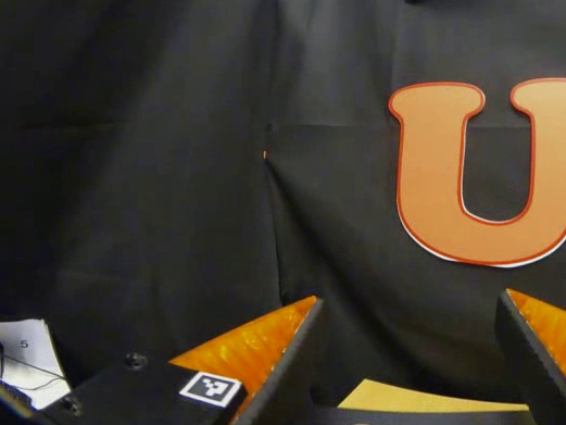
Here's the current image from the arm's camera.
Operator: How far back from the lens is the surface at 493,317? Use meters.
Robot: 0.394 metres.
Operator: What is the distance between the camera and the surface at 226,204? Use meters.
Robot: 0.676 metres.
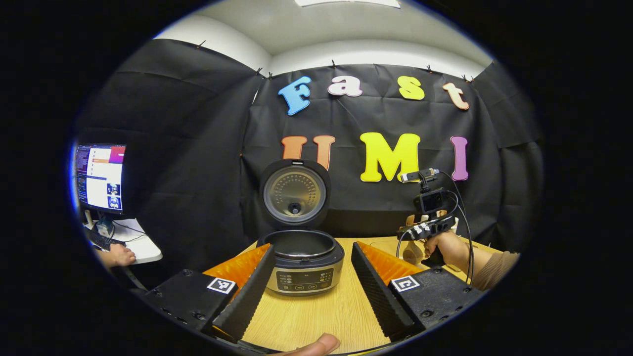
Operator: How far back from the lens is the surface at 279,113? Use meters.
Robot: 0.957 metres.
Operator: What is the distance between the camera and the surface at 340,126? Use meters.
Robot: 0.813 metres.
